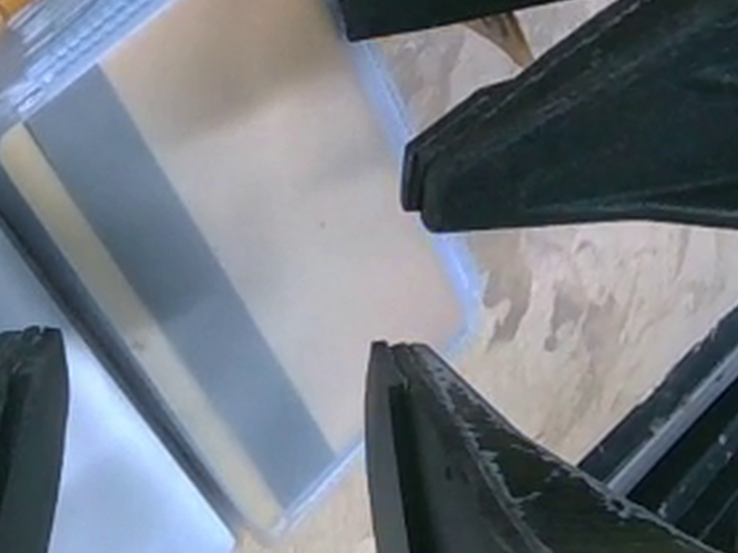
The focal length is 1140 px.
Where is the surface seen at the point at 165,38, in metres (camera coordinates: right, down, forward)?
(-0.028, -0.032, 0.152)

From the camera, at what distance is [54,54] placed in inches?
5.71

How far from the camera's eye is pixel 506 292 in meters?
0.28

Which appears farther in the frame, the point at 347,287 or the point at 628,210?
the point at 347,287

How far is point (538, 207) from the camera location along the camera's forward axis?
0.15 meters

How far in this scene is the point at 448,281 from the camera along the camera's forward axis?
206 mm

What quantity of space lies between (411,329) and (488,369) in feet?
0.26

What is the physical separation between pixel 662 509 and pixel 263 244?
0.768 feet

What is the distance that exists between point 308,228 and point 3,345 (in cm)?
5.9

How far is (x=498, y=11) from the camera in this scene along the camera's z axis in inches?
6.91

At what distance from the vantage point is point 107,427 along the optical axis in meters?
0.17

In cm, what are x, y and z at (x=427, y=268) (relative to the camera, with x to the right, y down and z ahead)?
(1.0, -0.2, 20.1)

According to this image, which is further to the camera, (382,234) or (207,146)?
(382,234)

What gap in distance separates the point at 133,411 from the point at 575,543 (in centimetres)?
10.2

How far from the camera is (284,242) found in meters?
0.18

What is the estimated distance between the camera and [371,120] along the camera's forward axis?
0.595 feet

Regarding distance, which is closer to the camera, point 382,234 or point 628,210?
point 628,210

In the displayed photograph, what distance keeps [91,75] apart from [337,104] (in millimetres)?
43

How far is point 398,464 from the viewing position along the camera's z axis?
12.2 centimetres

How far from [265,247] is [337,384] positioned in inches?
1.24

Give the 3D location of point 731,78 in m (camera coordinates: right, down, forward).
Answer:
(0.042, -0.023, 0.135)
